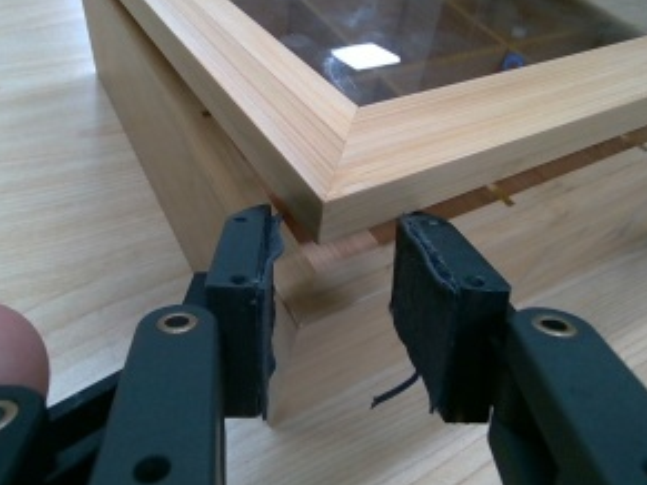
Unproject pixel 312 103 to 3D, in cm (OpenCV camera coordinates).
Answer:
(-0.3, -3.1, 10.7)

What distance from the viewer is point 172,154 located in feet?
0.572

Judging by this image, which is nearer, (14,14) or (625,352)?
(625,352)

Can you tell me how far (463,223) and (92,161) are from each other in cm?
18.5

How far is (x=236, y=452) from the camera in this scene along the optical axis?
162 millimetres

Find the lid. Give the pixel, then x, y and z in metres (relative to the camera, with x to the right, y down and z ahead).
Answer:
(485,119), at (0.036, -0.028, 0.110)

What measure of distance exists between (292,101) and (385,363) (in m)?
0.113

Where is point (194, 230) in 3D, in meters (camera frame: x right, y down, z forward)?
(-0.048, -0.005, 0.177)

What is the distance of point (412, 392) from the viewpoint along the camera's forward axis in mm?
187

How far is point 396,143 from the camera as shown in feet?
0.327

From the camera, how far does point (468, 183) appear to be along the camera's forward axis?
4.24 inches

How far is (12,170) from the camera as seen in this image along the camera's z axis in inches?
8.60

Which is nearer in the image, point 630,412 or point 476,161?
point 630,412

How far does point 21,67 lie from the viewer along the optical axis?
266 millimetres

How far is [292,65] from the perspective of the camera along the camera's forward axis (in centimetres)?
12.2

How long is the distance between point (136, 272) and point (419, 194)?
5.49 inches

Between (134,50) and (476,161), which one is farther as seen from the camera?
(134,50)

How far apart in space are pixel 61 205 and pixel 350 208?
173 mm
